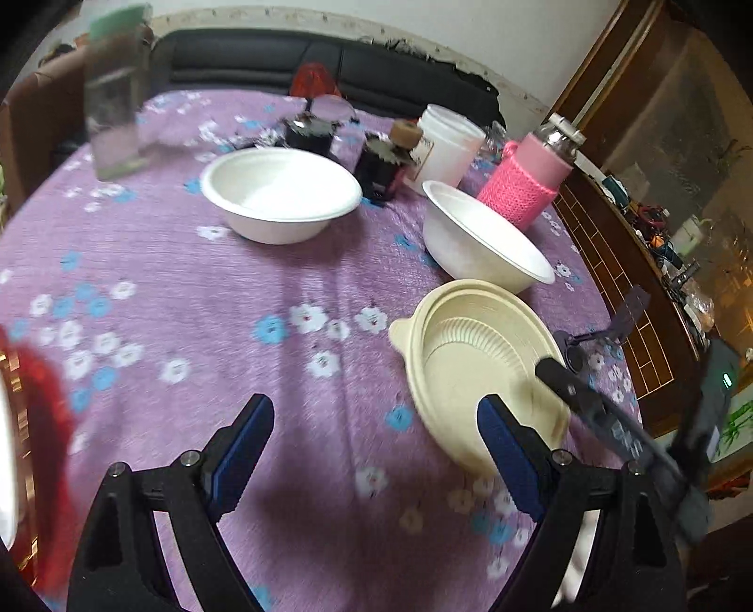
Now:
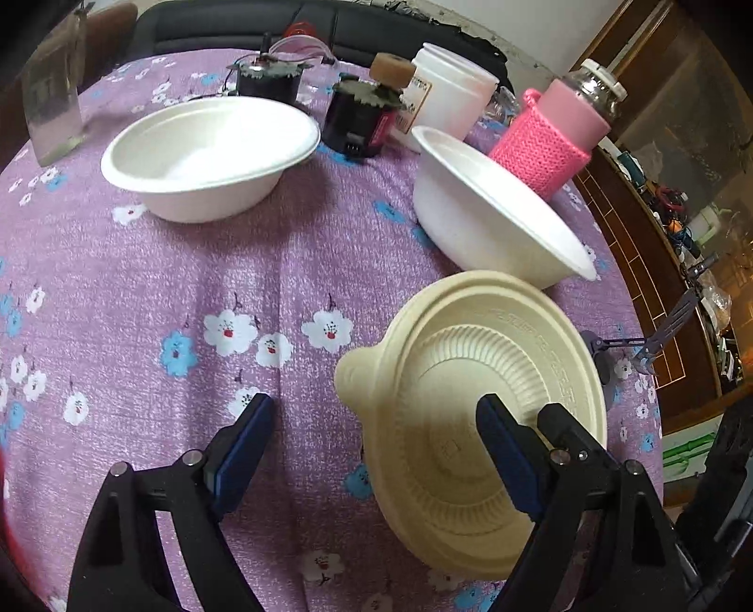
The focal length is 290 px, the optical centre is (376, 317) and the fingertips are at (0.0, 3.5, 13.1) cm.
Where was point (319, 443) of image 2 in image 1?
[369, 390]
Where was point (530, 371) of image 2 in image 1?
[510, 353]
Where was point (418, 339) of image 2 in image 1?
[430, 323]
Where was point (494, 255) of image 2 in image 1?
[479, 271]
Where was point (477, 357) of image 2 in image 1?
[470, 341]
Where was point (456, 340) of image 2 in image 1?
[455, 328]
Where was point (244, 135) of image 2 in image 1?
[299, 182]
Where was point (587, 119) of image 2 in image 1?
[552, 164]
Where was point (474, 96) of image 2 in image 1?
[465, 150]
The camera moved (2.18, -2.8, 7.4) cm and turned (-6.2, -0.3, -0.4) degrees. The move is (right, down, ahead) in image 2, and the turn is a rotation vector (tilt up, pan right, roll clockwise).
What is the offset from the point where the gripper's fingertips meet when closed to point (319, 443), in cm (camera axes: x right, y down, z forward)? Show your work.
In image 1: (369, 390)
Lens distortion: too large to triangulate
Depth ≈ 11.8 cm
Right of the camera ≈ -2.5 cm
Down from the camera ≈ 5.6 cm
Offset = (right, down, depth) - fingertips = (-2.5, 5.6, 11.8) - (0.0, 3.5, 13.1) = (-2.5, 2.1, -1.3) cm
Between the fingers? maybe
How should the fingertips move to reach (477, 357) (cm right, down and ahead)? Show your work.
In image 1: (470, 341)
Lens distortion: small
Without the rotation = (470, 341) rotated by (6.2, 0.3, 0.4) degrees = (471, 310)
Shift in y = 310 - 357 = -47 px
Pixels from centre = 310 - 317 = -7 px
Depth = (focal length × move down - pixels from centre × move ahead) / shift = (290 × (-2.8) - (-7) × 7.4) / (-47) = (-812 - (-51.8)) / (-47) = -760.2 / (-47) = 16.2 cm
Right of the camera ≈ 5.9 cm
Down from the camera ≈ 2.3 cm
Offset = (right, down, depth) - fingertips = (5.9, 2.3, 16.2) - (0.0, 3.5, 13.1) = (5.9, -1.2, 3.1) cm
Between the fingers? no
